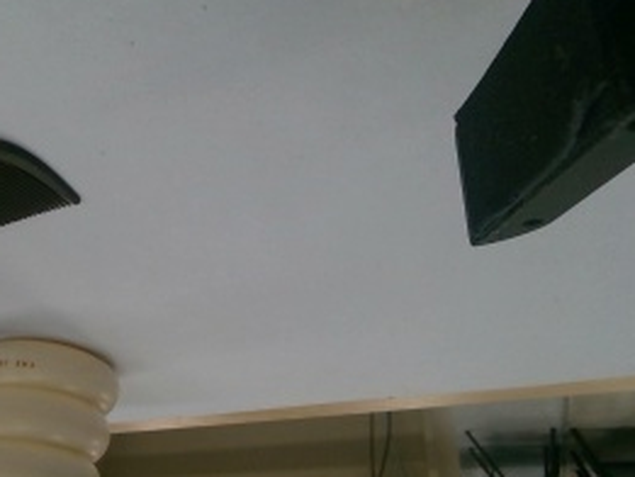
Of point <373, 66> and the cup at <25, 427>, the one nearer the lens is point <373, 66>.
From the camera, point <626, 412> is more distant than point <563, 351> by 242.5 centimetres.
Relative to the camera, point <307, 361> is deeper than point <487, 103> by 28.8 centimetres.
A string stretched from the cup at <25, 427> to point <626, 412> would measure 308.8 centimetres.
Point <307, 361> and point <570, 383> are 21.6 centimetres apart.
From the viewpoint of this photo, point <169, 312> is 31.0 centimetres away.
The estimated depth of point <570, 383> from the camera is 43.8 centimetres.
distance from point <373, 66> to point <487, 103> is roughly 9.0 centimetres
